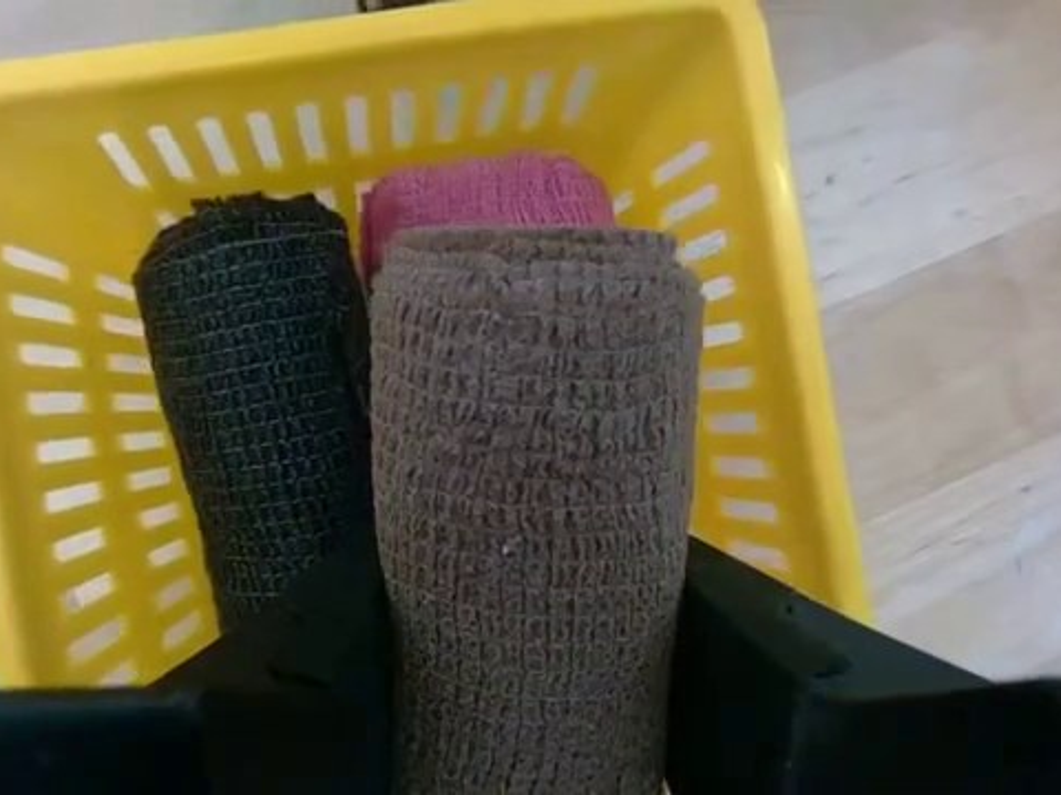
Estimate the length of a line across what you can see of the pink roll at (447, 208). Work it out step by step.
Real size: about 3.5 cm
Opposite edges: (363, 226), (597, 179)
Size in pixels = sqrt((597 - 363)^2 + (226 - 179)^2) = 239 px
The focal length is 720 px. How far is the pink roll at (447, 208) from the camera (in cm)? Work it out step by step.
Distance = focal length * real size / size in pixels = 720 * 3.5 / 239 = 10.5 cm
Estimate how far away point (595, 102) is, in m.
0.110
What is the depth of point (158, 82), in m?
0.090
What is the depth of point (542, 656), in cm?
7.1
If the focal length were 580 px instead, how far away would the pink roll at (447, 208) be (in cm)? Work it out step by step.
Distance = focal length * real size / size in pixels = 580 * 3.5 / 239 = 8.5 cm
